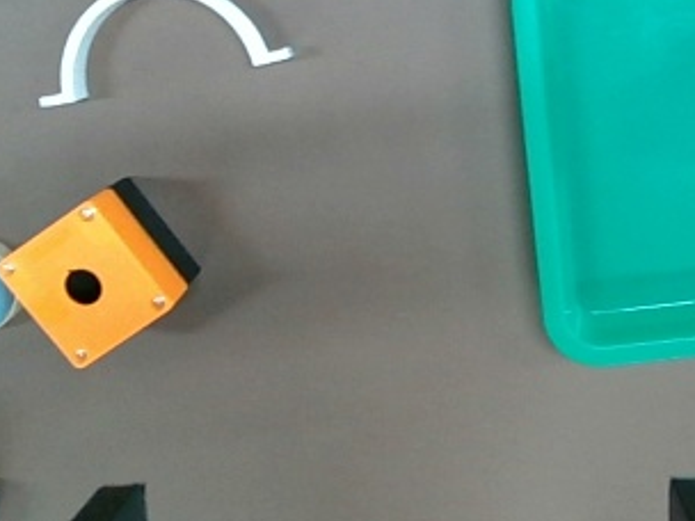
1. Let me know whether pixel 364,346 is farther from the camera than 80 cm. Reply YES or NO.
NO.
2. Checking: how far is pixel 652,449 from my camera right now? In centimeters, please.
58.9
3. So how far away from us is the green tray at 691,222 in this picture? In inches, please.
21.1
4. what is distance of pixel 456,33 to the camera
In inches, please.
20.4
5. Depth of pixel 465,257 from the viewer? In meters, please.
0.561
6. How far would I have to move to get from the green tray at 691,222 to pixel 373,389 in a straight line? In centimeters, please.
23.3
